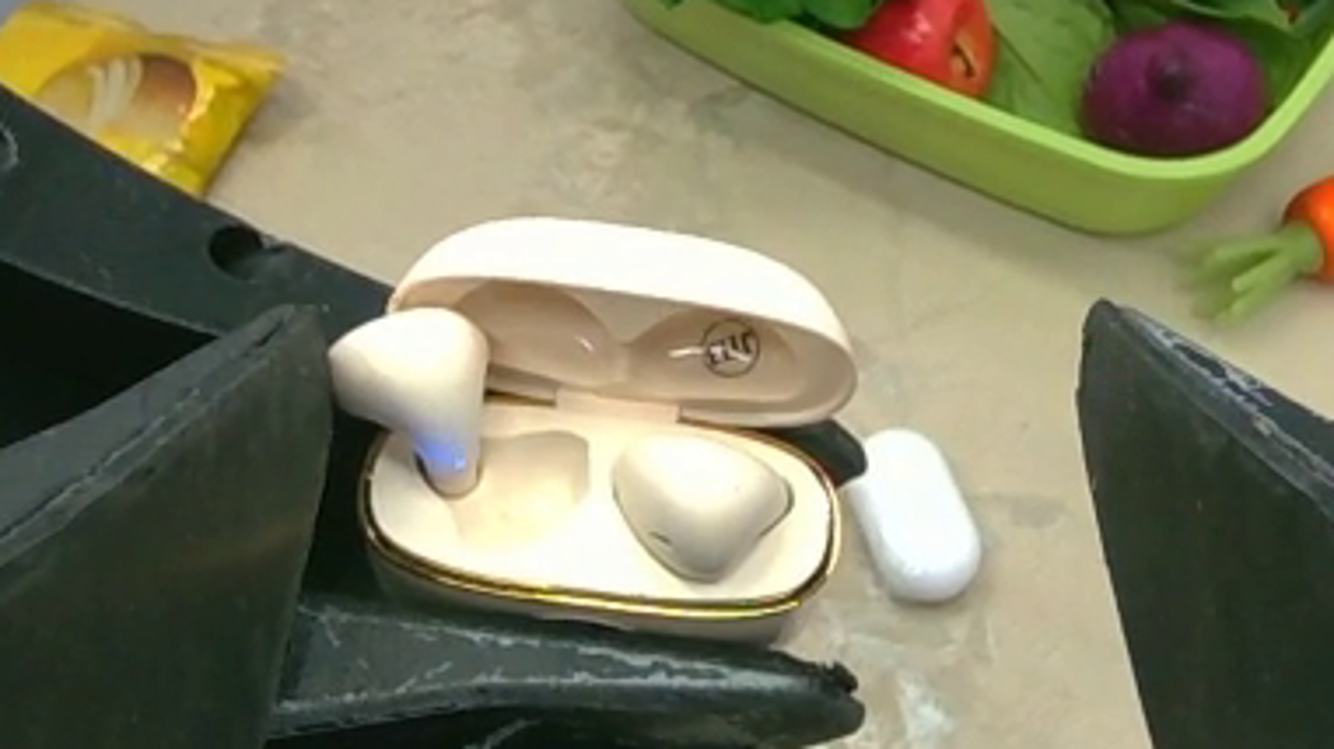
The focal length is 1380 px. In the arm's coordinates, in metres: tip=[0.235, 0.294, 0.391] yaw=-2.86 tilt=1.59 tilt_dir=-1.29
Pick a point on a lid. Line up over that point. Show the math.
Lid: pixel (702, 327)
Spot straight below the gripper: (704, 342)
Offset right in the picture ≈ -0.001 m
Offset up in the picture ≈ 0.005 m
Picture right, in the arm's axes = (cos(yaw), sin(yaw)) = (cos(-2.86), sin(-2.86)) = (-0.961, -0.278)
Picture up, in the arm's axes = (-sin(yaw), cos(yaw)) = (0.278, -0.961)
Move = offset right * picture right + offset up * picture up = -0.001 * (-0.961, -0.278) + 0.005 * (0.278, -0.961) = (0.002, -0.005) m
Target = tip + move = (0.235, 0.294) + (0.002, -0.005) = (0.237, 0.289) m
Distance to move = sqrt(0.002^2 + (-0.005)^2) = 0.005 m
Lined up before the move (within 0.02 m)? 0.005 < 0.02, so yes
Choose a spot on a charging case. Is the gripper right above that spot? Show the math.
Charging case: pixel (631, 334)
Spot straight below the gripper: (704, 342)
Offset right in the picture ≈ -0.009 m
Offset up in the picture ≈ 0.005 m
Picture right, in the arm's axes = (cos(yaw), sin(yaw)) = (cos(-2.86), sin(-2.86)) = (-0.961, -0.278)
Picture up, in the arm's axes = (-sin(yaw), cos(yaw)) = (0.278, -0.961)
Move = offset right * picture right + offset up * picture up = -0.009 * (-0.961, -0.278) + 0.005 * (0.278, -0.961) = (0.010, -0.002) m
Target = tip + move = (0.235, 0.294) + (0.010, -0.002) = (0.245, 0.292) m
Distance to move = sqrt(0.010^2 + (-0.002)^2) = 0.010 m
Lined up (within 0.02 m)? 0.010 < 0.02, so yes
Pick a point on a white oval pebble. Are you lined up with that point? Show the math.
White oval pebble: pixel (912, 509)
Spot straight below the gripper: (704, 342)
Offset right in the picture ≈ 0.053 m
Offset up in the picture ≈ 0.153 m (as if seen from straight overhead; perspective puts the point's pixel below the landing spot)
Picture right, in the arm's axes = (cos(yaw), sin(yaw)) = (cos(-2.86), sin(-2.86)) = (-0.961, -0.278)
Picture up, in the arm's axes = (-sin(yaw), cos(yaw)) = (0.278, -0.961)
Move = offset right * picture right + offset up * picture up = 0.053 * (-0.961, -0.278) + 0.153 * (0.278, -0.961) = (-0.008, -0.162) m
Target = tip + move = (0.235, 0.294) + (-0.008, -0.162) = (0.227, 0.132) m
Distance to move = sqrt((-0.008)^2 + (-0.162)^2) = 0.162 m
Lined up (within 0.02 m)? 0.162 >= 0.02, so no
